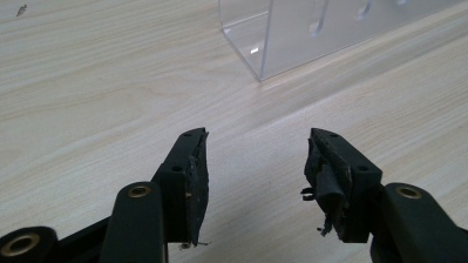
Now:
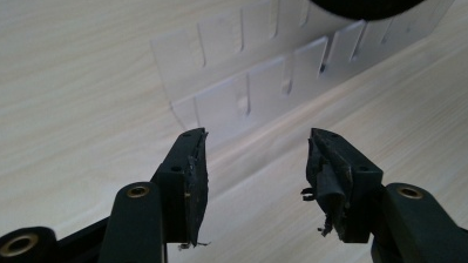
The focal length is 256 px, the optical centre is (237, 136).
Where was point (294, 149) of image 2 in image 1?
[360, 84]
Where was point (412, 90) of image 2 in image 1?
out of view
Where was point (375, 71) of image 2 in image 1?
[457, 11]
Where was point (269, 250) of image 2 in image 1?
hidden
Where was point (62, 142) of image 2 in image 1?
[104, 54]
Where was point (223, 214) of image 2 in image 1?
[281, 139]
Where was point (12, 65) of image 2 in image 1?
out of view
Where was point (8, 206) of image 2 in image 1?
[49, 109]
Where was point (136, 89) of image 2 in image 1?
[183, 9]
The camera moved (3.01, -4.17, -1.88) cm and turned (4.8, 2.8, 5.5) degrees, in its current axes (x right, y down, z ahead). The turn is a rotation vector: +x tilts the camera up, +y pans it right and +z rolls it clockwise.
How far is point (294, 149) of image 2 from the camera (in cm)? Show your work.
Match in image 1: (360, 84)
Lens distortion: small
Without the rotation = (360, 84) rotated by (-4.8, -2.8, -5.5) degrees = (339, 96)
Parallax in y = 96 - 149 = -53 px
Pixels from centre = 96 - 136 = -40 px
Depth = (focal length * move down - pixels from centre * move ahead) / parallax = (256 * (-4.17) - (-40) * (-1.88)) / (-53) = (-1067.52 - 75.2) / (-53) = -1142.72 / (-53) = 21.6 cm
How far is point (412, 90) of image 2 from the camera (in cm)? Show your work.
Match in image 1: out of view, so can't triangulate
Estimated depth ~ 24.6 cm
